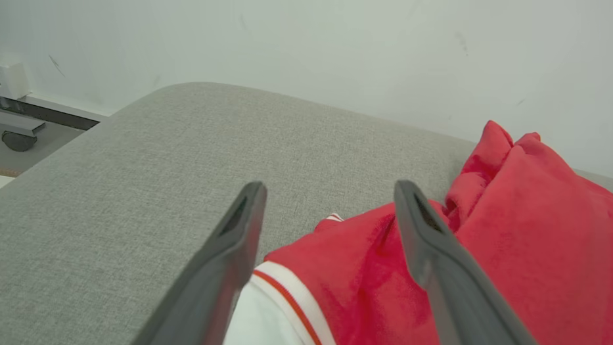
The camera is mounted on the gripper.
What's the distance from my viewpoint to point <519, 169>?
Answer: 23.1 cm
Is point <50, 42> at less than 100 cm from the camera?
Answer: yes
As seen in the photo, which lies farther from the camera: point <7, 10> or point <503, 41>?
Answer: point <7, 10>
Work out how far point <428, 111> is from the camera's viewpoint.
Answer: 66.3 cm
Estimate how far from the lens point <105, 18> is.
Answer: 67.7 cm
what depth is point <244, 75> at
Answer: 69.5 cm
